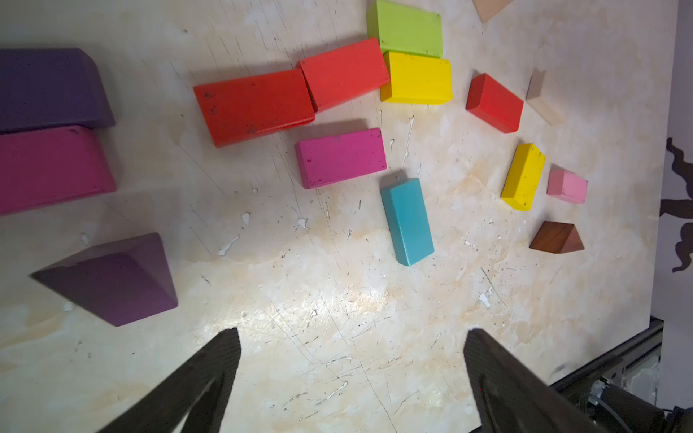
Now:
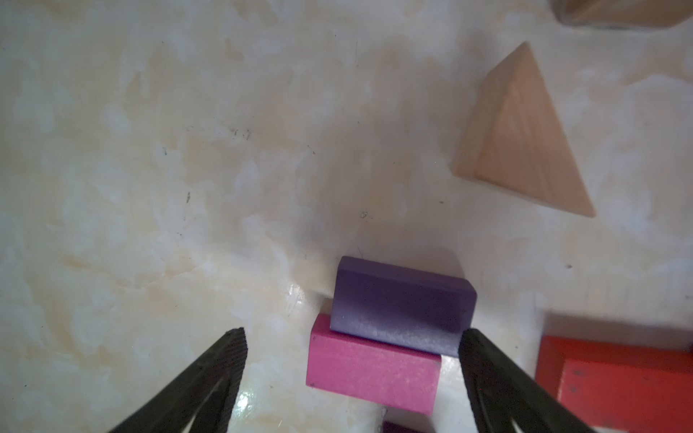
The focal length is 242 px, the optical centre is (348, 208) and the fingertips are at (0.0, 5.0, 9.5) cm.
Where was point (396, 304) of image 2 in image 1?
out of view
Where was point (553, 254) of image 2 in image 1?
[166, 22]
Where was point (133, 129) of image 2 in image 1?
out of view
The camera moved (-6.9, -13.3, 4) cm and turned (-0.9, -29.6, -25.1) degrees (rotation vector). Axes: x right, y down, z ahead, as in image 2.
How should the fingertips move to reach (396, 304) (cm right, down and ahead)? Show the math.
Match in image 1: out of view, so can't triangulate
Depth by eye ≈ 10.7 cm
Right of the camera ≈ 2.1 cm
Down from the camera ≈ 4.0 cm
From the fingertips = (right, down, depth) - fingertips = (2.1, 4.0, 10.7) - (0.0, 5.0, 9.5) = (2.1, -1.0, 1.2) cm
Between the fingers? no
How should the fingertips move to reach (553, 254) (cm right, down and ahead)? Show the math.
Match in image 1: (166, 22)
Lens distortion: small
With the camera's turn undone = (166, 22) rotated by (0.9, 29.6, 25.1) degrees = (392, 14)
Parallax in y = 14 - 254 = -240 px
Pixels from centre = 14 - 208 = -194 px
Depth = (focal length × move down - pixels from centre × move ahead) / parallax = (242 × (-13.3) - (-194) × 4) / (-240) = (-3218.6 - (-776)) / (-240) = -2442.6 / (-240) = 10.2 cm
Right of the camera ≈ 8.7 cm
Down from the camera ≈ 1.8 cm
From the fingertips = (right, down, depth) - fingertips = (8.7, 1.8, 10.2) - (0.0, 5.0, 9.5) = (8.7, -3.2, 0.7) cm
Between the fingers? no
